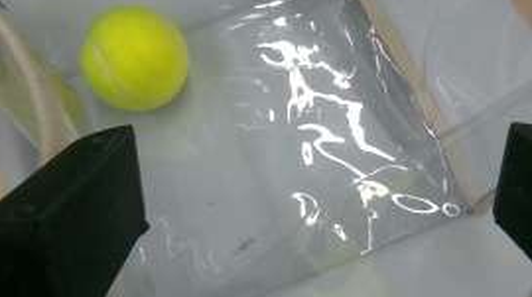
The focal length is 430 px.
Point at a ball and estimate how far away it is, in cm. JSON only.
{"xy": [134, 58], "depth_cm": 25.3}
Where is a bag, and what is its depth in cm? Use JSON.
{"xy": [335, 215], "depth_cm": 28.8}
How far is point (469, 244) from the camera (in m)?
0.284
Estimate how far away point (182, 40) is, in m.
0.279
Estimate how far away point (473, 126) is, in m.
0.302
